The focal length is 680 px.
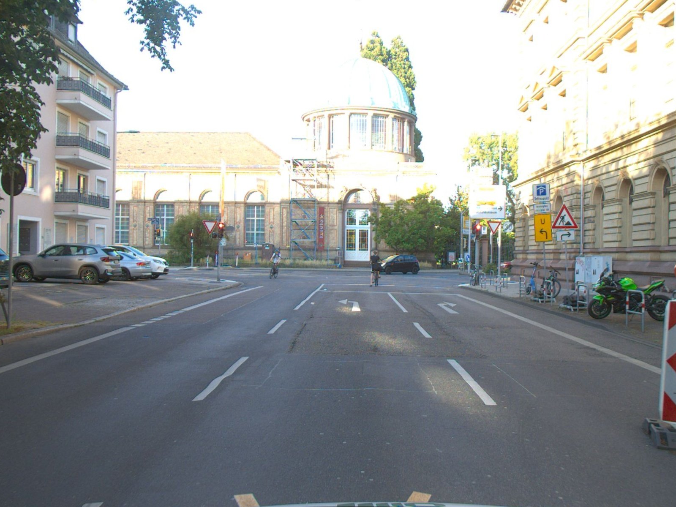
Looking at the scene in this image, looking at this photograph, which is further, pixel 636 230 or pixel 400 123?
pixel 400 123

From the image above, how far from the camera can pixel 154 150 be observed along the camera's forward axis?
78.2 meters

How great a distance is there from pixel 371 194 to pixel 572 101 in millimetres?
40211

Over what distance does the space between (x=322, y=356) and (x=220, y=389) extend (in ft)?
8.92

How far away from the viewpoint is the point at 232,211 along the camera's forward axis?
2885 inches

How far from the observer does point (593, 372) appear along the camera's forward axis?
9.47 meters

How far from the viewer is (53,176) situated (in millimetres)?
34021

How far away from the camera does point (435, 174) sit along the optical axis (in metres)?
71.5

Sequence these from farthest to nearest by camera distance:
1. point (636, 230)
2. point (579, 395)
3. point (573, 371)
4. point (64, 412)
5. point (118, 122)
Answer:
point (118, 122) → point (636, 230) → point (573, 371) → point (579, 395) → point (64, 412)

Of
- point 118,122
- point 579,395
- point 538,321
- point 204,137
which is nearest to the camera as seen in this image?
point 579,395

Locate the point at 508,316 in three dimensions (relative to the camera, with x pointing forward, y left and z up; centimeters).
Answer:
(1816, -456, -161)

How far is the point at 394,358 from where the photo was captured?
1016cm

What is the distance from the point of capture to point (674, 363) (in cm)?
588

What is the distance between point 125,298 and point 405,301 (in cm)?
954

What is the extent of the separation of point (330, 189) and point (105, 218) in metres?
36.4

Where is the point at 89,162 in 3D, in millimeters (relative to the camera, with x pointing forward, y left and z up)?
(35596, 12825, 4503)

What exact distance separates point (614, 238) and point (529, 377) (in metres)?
20.0

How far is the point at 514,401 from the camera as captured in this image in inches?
286

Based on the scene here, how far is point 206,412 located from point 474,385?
3.26 meters

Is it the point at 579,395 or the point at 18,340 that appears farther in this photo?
the point at 18,340

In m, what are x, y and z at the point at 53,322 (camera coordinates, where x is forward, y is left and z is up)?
(15.73, 6.48, -1.50)

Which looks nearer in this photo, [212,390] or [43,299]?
[212,390]

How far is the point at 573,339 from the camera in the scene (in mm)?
13391
